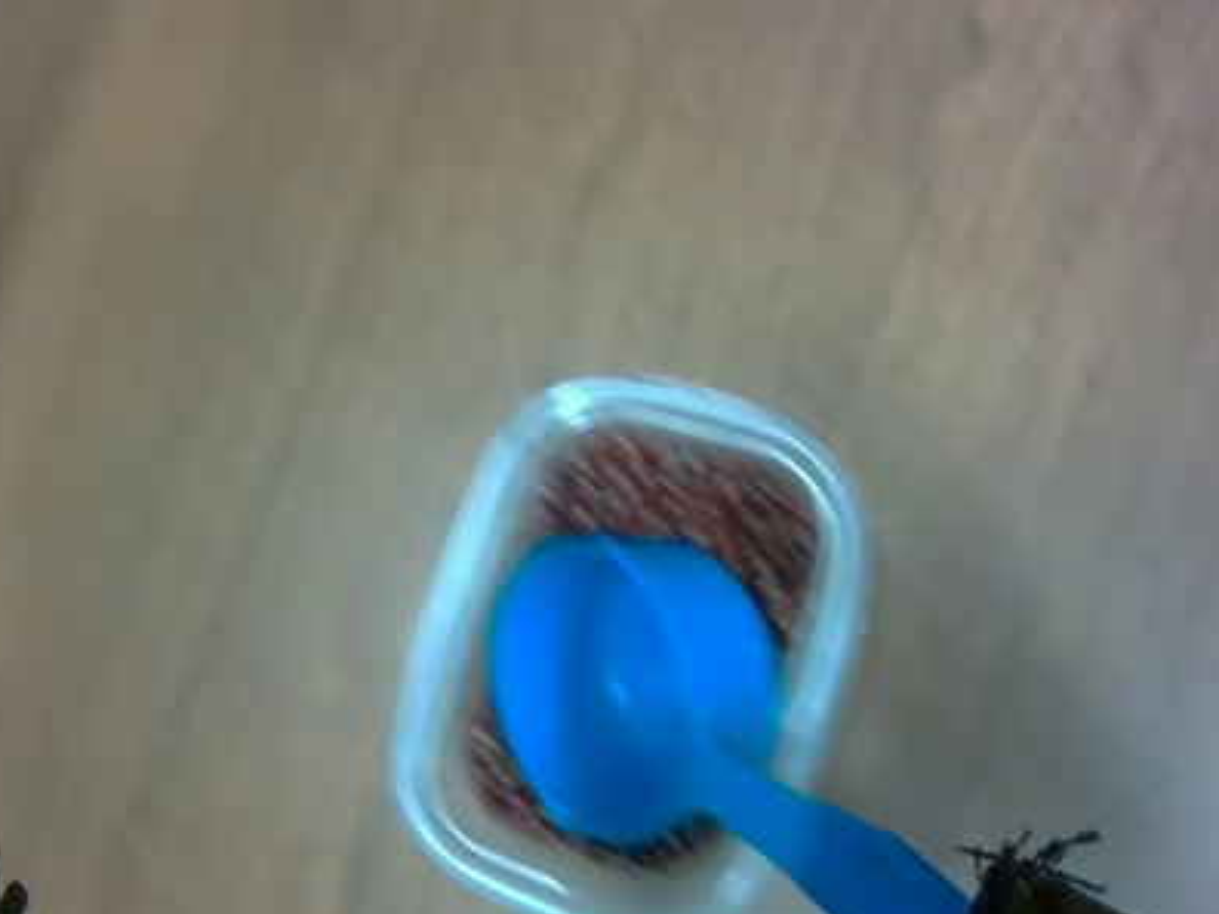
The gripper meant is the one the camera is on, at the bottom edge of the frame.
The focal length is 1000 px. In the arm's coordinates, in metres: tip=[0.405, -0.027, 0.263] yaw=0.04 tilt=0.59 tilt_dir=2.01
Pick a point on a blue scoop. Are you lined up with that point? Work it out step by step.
Blue scoop: at (635, 681)
Spot straight below the gripper: (658, 742)
Gap right in the image ≈ -0.007 m
Gap up in the image ≈ 0.016 m
Image right, in the arm's axes = (cos(yaw), sin(yaw)) = (cos(0.04), sin(0.04)) = (0.999, 0.040)
Image up, in the arm's axes = (-sin(yaw), cos(yaw)) = (-0.040, 0.999)
Move = gap right × image right + gap up × image up = -0.007 × (0.999, 0.040) + 0.016 × (-0.040, 0.999) = (-0.008, 0.016) m
Target = tip + move = (0.405, -0.027) + (-0.008, 0.016) = (0.397, -0.011) m
Length of the move = √((-0.008)² + 0.016²) = 0.018 m
Lined up (within 0.02 m)? 0.018 < 0.02, so yes
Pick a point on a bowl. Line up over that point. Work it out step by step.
Bowl: at (651, 912)
Spot straight below the gripper: (658, 742)
Gap right in the image ≈ -0.004 m
Gap up in the image ≈ -0.049 m
Image right, in the arm's axes = (cos(yaw), sin(yaw)) = (cos(0.04), sin(0.04)) = (0.999, 0.040)
Image up, in the arm's axes = (-sin(yaw), cos(yaw)) = (-0.040, 0.999)
Move = gap right × image right + gap up × image up = -0.004 × (0.999, 0.040) + (-0.049) × (-0.040, 0.999) = (-0.002, -0.049) m
Target = tip + move = (0.405, -0.027) + (-0.002, -0.049) = (0.403, -0.076) m
Length of the move = √((-0.002)² + (-0.049)²) = 0.049 m
Lined up already (within 0.02 m)? 0.049 ≥ 0.02, so no
